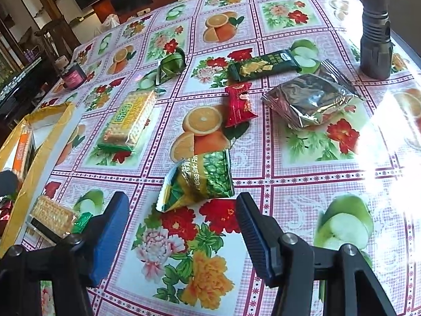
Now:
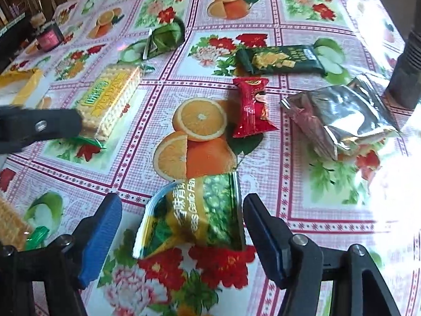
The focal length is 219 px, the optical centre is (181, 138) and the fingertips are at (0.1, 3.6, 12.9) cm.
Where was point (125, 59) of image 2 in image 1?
[142, 87]
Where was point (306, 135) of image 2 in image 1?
[281, 117]
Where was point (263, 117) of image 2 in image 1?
[245, 109]
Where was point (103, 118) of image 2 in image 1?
[130, 130]
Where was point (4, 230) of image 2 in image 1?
[54, 221]
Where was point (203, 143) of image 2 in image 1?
[205, 136]
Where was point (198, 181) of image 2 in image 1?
[199, 156]
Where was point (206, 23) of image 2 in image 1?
[203, 48]
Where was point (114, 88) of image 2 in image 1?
[136, 108]
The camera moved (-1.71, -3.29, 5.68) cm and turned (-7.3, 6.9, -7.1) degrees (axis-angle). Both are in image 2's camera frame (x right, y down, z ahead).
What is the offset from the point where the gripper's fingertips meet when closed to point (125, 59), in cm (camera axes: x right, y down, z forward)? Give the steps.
Match in image 1: (142, 87)
Lens distortion: too large to triangulate
Depth: about 26.3 cm
Right of the camera: about -7.3 cm
Down from the camera: about -10.3 cm
From the fingertips = (right, down, depth) - fingertips = (-7.3, -10.3, 26.3) - (0.1, 3.6, 12.9) = (-7.4, -13.9, 13.4) cm
Would closing now pinch that exact spot? no
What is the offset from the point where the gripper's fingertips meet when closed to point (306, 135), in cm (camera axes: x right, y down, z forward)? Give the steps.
Match in image 1: (281, 117)
Lens distortion: too large to triangulate
Depth: about 15.0 cm
Right of the camera: about 9.6 cm
Down from the camera: about -0.2 cm
From the fingertips = (right, down, depth) - fingertips = (9.6, -0.2, 15.0) - (0.1, 3.6, 12.9) = (9.5, -3.8, 2.1) cm
Would closing now pinch that exact spot? no
